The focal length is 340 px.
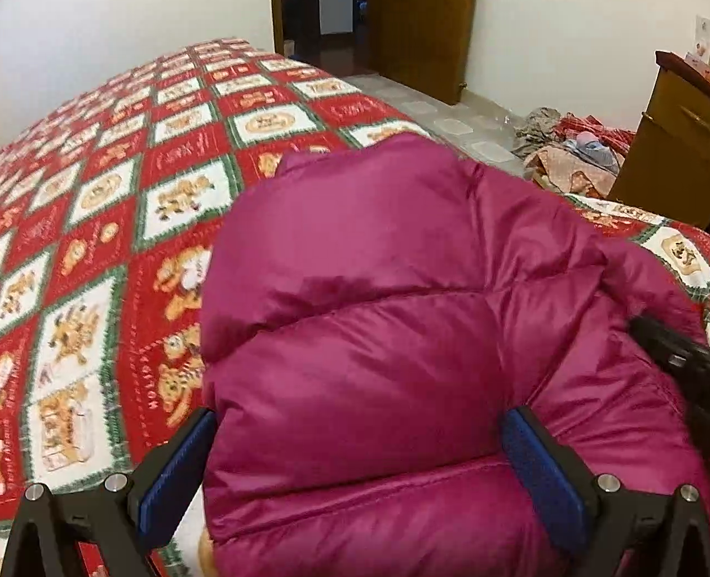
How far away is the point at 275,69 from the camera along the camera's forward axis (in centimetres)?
46.8

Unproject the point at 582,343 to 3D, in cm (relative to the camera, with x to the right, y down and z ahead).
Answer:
(8.0, 1.8, 9.9)

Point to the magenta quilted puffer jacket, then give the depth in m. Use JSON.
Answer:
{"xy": [383, 328], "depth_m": 0.087}

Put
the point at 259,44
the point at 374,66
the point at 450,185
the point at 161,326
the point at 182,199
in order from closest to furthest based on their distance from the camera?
the point at 450,185, the point at 161,326, the point at 182,199, the point at 259,44, the point at 374,66

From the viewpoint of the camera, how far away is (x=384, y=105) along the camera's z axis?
1.131ft

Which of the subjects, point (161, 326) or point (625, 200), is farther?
point (625, 200)

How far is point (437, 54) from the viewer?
5.610ft

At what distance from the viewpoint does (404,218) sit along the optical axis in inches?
4.03

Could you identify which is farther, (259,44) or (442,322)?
(259,44)

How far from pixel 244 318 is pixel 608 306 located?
132mm

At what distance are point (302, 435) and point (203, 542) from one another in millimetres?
85

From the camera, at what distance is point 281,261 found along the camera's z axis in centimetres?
9.5

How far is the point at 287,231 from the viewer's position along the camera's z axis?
0.100 m

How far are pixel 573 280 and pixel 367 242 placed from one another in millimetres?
80

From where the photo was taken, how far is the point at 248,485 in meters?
0.076

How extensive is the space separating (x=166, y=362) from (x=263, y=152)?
7.86 inches

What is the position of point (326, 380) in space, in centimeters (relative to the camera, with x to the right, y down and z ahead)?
(-0.7, 2.3, 8.3)

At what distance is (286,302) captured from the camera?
9.1 cm
